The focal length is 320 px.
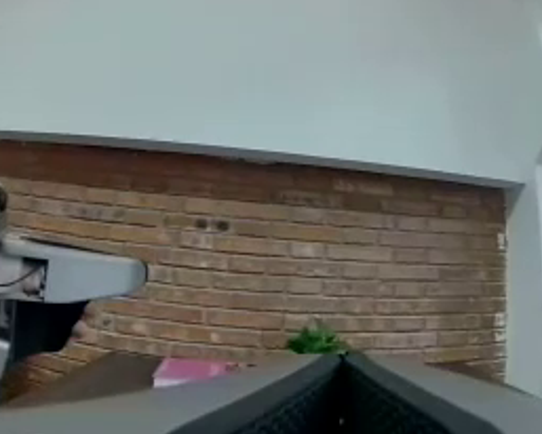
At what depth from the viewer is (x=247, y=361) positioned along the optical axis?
38.55 inches

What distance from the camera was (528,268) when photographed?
0.864 meters

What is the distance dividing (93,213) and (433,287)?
1.190 m

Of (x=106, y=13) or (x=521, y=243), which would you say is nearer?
(x=521, y=243)

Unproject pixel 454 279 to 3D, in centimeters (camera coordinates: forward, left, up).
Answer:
(99.1, -63.6, -23.1)

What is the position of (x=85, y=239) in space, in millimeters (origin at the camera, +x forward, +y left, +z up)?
(1060, 633, -78)

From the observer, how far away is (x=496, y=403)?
60 millimetres

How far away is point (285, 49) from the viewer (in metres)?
1.001

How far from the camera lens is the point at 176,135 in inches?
37.91

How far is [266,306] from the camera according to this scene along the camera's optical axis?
1006 mm

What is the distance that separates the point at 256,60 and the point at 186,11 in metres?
0.345

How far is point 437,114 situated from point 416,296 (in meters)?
0.636

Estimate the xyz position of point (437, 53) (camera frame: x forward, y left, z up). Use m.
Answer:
(0.990, -0.602, 0.619)

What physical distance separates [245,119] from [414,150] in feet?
1.791

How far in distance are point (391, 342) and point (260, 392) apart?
3.401 feet

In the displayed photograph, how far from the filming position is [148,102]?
0.983 meters

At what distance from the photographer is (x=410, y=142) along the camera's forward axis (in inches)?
36.95

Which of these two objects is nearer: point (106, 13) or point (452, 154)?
point (452, 154)

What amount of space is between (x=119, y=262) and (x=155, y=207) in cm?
90.5

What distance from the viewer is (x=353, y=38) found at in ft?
3.298
